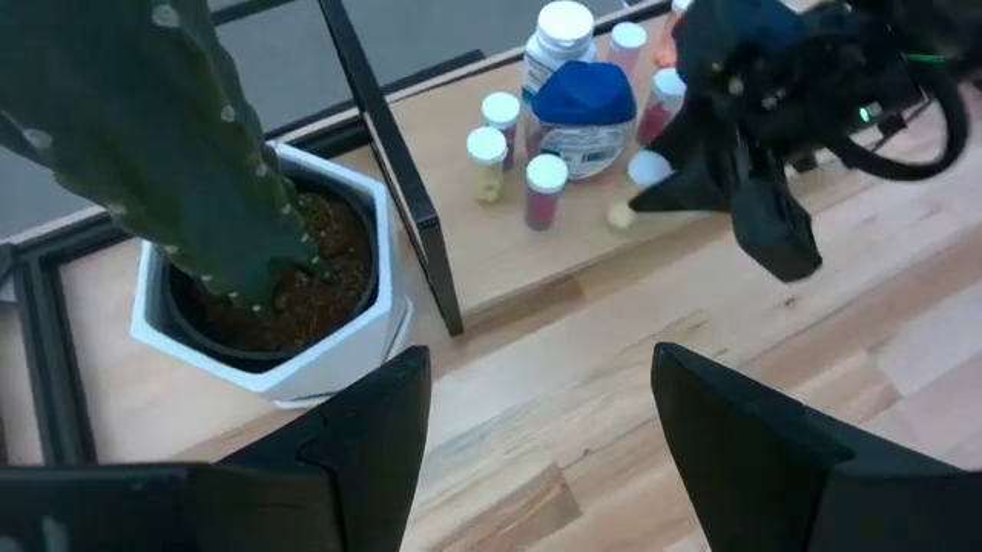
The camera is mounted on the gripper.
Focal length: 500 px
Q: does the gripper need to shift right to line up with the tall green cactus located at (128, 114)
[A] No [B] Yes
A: [A] No
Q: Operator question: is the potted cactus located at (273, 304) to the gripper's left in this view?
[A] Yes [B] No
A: [A] Yes
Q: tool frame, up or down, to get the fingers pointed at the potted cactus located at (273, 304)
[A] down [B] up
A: [A] down
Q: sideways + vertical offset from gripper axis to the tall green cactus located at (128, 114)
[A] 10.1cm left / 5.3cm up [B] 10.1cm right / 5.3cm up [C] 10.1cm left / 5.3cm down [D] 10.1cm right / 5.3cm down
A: [A] 10.1cm left / 5.3cm up
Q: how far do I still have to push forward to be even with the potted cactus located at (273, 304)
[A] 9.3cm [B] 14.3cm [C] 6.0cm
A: [B] 14.3cm
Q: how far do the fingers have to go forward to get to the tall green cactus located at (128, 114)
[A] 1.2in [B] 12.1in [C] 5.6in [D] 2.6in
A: [A] 1.2in
